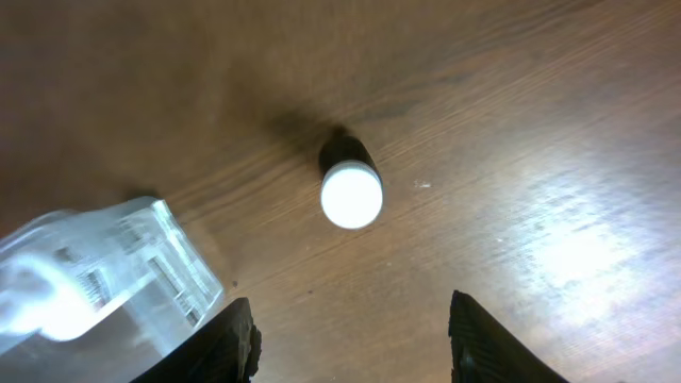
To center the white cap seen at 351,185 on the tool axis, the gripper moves 0.6 cm to the right and 0.5 cm up.
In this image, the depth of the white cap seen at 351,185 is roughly 16.4 cm.
